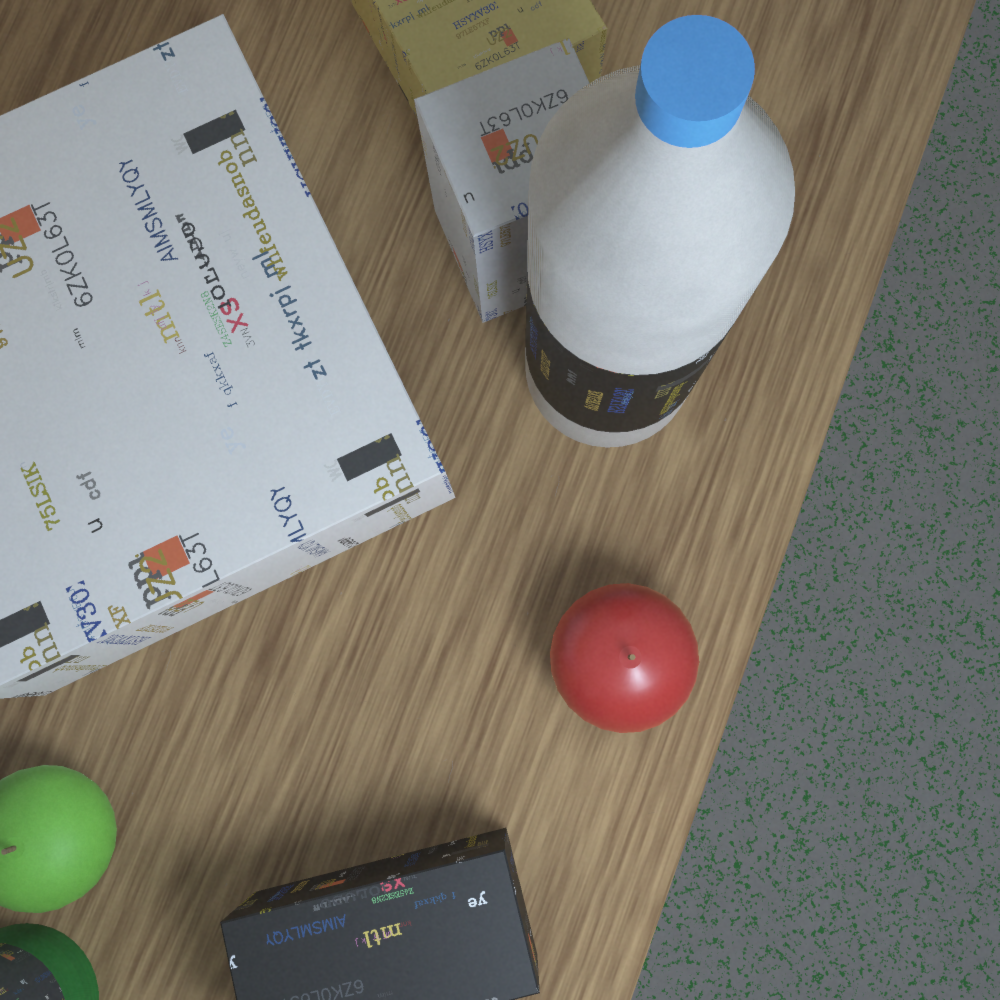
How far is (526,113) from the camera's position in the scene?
50.0 cm

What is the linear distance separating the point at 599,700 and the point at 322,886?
156mm

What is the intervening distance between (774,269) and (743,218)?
0.28 metres

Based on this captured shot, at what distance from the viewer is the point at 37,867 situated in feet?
1.72

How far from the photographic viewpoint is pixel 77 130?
1.796ft

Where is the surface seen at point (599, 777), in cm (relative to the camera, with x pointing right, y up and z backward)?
(5.0, -14.0, -58.5)

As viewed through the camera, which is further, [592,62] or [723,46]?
[592,62]

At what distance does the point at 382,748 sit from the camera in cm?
58.9

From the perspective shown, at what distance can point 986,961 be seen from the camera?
50.26 inches

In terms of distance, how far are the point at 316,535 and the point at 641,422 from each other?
6.36 inches

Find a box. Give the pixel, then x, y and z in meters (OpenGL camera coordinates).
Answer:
(391,930), at (-0.048, -0.189, -0.509)

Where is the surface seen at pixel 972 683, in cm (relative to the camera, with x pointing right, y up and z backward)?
(53.6, -20.8, -131.9)

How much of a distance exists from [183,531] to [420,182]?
238 mm

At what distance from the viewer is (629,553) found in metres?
0.60

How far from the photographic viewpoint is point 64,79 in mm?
642

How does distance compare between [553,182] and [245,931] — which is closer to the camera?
[553,182]

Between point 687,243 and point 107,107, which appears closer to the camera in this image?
point 687,243

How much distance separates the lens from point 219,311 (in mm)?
534
